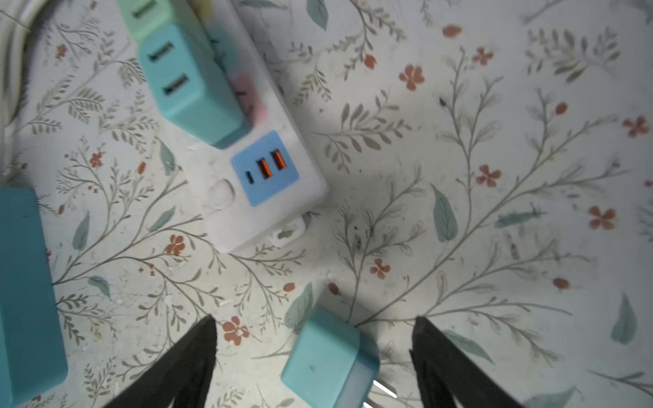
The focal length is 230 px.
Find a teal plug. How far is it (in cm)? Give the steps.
Position in the image: (329, 357)
Edge pixels: (294, 347), (372, 383)
Size in pixels = √((372 − 294)² + (383 − 347)²) = 86 px
Physical size ≈ 4.5 cm
Depth = focal length × physical size / size in pixels = 230 × 4.5 / 86 = 12.0 cm
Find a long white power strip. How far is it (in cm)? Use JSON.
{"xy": [226, 198], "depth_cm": 14.0}
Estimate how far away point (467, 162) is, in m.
0.147
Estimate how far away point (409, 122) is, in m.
0.156
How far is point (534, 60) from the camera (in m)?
0.147
